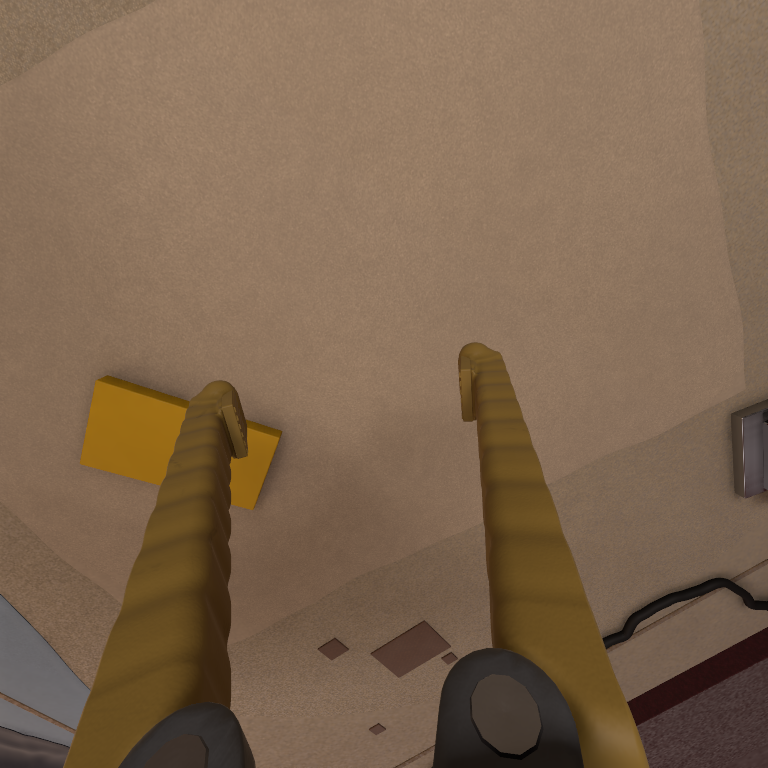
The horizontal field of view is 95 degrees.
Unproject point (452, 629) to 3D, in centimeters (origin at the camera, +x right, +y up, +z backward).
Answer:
(12.4, -44.4, -63.1)

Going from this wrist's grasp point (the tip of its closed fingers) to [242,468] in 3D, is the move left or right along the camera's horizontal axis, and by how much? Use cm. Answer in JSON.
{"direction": "left", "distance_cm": 16.6}

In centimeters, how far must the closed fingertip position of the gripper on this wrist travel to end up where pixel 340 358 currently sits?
22.2

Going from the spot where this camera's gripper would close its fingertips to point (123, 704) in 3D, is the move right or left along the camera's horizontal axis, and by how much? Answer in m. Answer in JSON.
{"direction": "left", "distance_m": 0.022}

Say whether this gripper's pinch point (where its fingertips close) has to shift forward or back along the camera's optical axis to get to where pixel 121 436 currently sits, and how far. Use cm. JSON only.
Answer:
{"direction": "forward", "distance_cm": 19.9}

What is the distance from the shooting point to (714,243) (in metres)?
0.446

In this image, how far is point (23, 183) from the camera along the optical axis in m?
0.358

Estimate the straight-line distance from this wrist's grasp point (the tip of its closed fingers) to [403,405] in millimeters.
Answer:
251

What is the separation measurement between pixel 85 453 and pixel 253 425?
20.5cm

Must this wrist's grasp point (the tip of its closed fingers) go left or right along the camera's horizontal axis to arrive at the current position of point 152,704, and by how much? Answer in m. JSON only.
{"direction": "left", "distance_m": 0.017}

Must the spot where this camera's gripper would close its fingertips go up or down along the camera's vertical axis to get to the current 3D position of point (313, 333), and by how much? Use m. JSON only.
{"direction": "up", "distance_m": 0.067}

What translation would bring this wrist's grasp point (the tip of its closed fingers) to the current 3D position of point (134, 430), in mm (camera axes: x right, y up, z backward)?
(-286, -54, -198)

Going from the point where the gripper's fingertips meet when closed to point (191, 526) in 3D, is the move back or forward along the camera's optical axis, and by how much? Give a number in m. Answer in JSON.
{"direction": "back", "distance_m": 0.132}

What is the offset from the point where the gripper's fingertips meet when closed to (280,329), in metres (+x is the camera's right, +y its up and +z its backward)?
(-0.106, 0.071, -0.197)

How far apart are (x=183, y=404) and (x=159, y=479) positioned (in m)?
0.110

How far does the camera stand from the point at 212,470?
0.133m

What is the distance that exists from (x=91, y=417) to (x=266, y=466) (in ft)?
0.696

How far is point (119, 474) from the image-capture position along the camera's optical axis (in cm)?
44.8

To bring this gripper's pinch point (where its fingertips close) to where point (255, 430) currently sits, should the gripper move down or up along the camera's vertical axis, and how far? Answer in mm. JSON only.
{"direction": "down", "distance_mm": 56}

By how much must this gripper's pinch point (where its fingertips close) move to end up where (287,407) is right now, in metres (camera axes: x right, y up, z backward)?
(-0.107, -0.027, -0.230)
